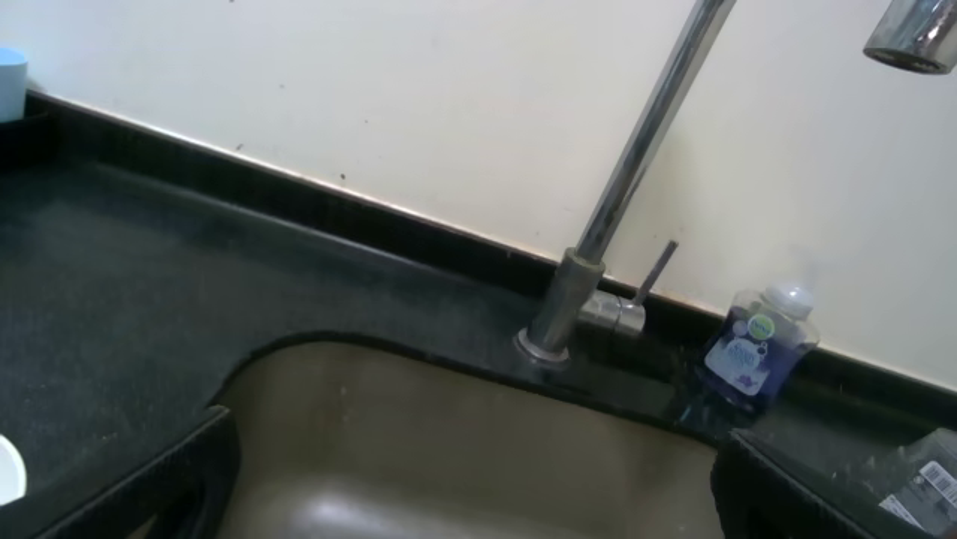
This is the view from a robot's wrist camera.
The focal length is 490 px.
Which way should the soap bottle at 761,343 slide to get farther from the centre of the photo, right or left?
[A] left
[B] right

[B] right

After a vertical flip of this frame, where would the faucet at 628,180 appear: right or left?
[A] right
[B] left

[A] right

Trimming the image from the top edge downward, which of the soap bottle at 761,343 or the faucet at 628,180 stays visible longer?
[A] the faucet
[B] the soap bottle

[B] the soap bottle

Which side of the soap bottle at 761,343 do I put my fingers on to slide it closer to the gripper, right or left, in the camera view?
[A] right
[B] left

[A] right

